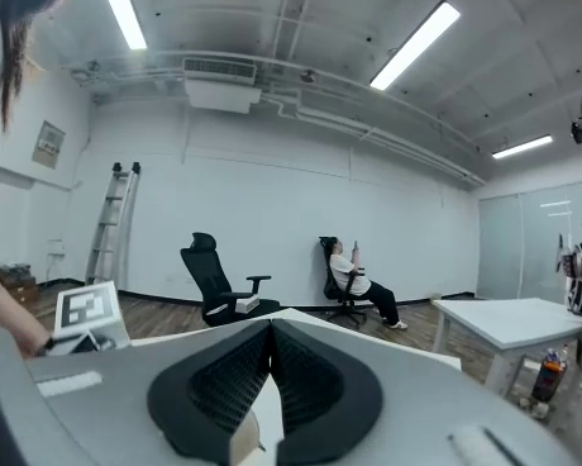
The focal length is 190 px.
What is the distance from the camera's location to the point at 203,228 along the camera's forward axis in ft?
7.540

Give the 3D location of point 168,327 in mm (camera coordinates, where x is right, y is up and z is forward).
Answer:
(-1225, -981, 1621)

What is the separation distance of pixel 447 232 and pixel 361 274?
108.40 inches

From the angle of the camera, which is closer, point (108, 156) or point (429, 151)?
point (108, 156)

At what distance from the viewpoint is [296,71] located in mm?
2105

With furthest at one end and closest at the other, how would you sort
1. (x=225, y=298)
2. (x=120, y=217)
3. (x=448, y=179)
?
1. (x=448, y=179)
2. (x=120, y=217)
3. (x=225, y=298)

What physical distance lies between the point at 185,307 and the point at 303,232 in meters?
1.861

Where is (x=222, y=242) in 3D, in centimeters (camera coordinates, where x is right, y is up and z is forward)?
(-88.4, -12.6, 235.6)

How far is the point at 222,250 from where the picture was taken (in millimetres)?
2352

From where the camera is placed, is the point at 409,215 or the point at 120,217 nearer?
the point at 120,217

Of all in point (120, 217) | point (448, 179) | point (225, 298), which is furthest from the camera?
point (448, 179)

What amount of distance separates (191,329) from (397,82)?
4341mm

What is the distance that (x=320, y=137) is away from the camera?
110.28 inches

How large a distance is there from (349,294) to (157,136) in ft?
10.902

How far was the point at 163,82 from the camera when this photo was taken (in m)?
1.893

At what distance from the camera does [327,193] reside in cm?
276.7

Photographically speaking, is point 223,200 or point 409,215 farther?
point 409,215

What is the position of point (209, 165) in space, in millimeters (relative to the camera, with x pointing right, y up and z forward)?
(-1093, 916, 2348)

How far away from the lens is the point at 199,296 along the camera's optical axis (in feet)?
7.404

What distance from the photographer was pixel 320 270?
2.680 meters

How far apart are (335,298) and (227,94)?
289.6 centimetres

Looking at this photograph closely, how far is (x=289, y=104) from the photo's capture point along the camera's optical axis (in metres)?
2.312

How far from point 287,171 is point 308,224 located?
2.643 feet
